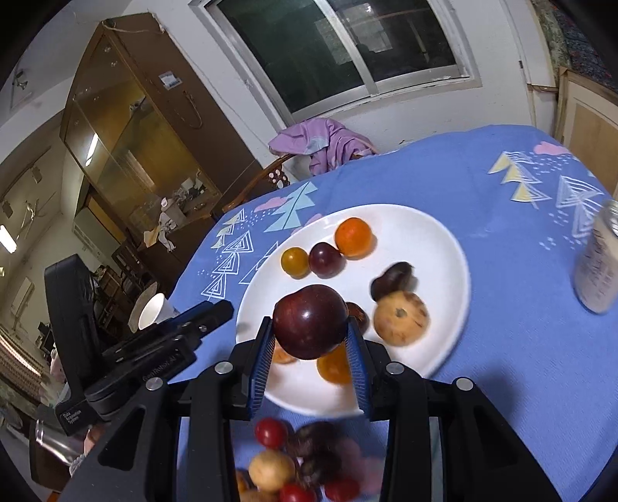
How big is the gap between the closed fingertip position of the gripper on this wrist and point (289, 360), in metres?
0.12

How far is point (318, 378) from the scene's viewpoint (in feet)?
0.69

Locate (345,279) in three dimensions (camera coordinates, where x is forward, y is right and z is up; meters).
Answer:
(0.280, 0.041, -0.020)

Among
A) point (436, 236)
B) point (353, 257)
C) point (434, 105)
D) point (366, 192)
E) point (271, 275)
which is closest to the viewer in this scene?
point (436, 236)

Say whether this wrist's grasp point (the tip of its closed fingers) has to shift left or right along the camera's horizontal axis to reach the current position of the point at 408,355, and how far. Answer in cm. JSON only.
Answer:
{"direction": "right", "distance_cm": 8.2}

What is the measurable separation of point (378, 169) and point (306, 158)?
0.99 metres

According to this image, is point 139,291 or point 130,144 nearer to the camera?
point 130,144

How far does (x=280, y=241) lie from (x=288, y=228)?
33 mm

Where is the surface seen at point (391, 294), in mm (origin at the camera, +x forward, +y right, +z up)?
(197, 70, -27)

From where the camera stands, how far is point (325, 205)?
409 millimetres

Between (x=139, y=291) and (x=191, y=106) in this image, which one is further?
(x=139, y=291)

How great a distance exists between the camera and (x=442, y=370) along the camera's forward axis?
165mm

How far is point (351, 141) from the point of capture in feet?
2.66

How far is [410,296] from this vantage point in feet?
0.61

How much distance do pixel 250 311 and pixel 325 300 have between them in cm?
19.5

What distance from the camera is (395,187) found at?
35.2 centimetres

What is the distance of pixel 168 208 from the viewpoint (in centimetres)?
115.9

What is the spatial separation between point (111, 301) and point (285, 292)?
3.69m

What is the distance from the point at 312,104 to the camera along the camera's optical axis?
1.19 m

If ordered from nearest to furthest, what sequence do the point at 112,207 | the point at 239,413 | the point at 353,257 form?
1. the point at 239,413
2. the point at 353,257
3. the point at 112,207

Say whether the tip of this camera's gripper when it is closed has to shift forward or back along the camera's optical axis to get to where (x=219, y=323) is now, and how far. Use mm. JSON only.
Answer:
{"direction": "forward", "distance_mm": 54}

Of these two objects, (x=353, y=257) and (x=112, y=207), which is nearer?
(x=353, y=257)

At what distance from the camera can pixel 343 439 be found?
6.41 inches

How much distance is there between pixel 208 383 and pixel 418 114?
4.336ft

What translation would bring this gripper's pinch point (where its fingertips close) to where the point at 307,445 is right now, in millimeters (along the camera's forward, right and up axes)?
(14, -3, -104)

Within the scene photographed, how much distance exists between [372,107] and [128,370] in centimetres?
131.8

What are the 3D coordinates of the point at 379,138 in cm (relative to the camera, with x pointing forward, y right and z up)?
(111.6, 36.7, 67.1)
